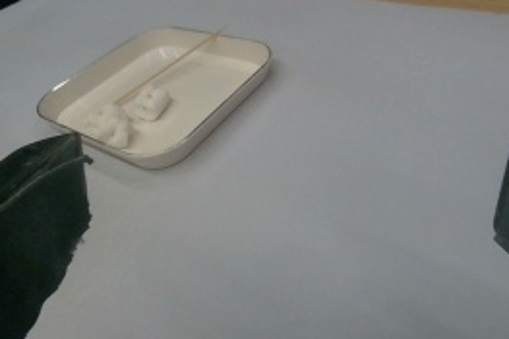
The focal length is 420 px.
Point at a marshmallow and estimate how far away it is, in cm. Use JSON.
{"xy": [151, 101], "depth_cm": 31.8}
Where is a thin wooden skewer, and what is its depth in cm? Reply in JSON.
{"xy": [211, 37], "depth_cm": 37.2}
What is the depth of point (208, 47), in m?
0.38
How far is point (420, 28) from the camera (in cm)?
35.7
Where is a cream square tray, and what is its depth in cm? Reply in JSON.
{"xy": [215, 78], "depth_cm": 34.6}
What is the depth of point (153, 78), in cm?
36.3
